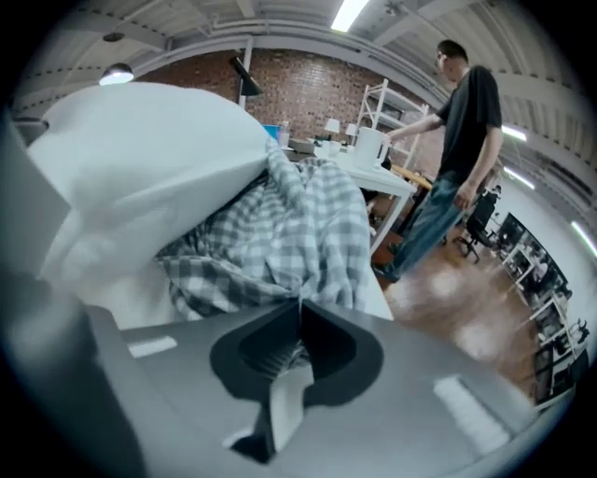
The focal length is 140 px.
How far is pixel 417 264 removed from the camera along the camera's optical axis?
1.296 m

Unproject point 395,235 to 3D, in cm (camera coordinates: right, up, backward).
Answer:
(125.2, -4.2, -163.9)

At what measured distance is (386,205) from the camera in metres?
1.995

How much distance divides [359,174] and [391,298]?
993mm

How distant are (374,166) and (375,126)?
5.164 ft

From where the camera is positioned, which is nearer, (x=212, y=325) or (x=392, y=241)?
(x=212, y=325)

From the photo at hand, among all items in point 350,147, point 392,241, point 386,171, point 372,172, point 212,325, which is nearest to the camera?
point 212,325

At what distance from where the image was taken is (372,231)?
1511mm

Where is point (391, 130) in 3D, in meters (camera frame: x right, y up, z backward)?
(1.871, 2.108, -2.214)

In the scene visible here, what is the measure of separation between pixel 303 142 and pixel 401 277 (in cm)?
142.0

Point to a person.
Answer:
(462, 141)

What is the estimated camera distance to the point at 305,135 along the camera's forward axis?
2.358 metres

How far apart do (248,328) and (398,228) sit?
2.147 metres

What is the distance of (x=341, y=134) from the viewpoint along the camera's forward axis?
7.699ft

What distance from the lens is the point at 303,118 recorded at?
214.8 centimetres

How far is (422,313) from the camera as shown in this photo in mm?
872

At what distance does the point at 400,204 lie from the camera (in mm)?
762

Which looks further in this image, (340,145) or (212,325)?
(340,145)
